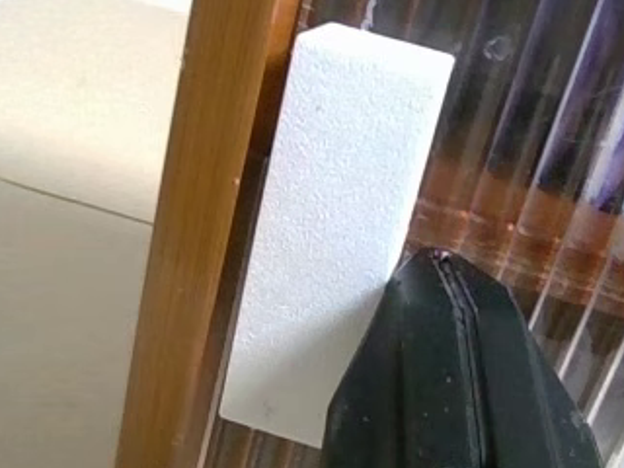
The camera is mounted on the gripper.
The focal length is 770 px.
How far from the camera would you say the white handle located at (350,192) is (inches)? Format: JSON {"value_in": 3.7}
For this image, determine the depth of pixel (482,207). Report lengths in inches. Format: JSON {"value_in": 4.2}
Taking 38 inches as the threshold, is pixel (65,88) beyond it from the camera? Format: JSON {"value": false}
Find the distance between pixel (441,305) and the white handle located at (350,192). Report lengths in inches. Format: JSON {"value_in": 0.7}
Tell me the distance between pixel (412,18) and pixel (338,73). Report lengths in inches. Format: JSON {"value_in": 0.6}
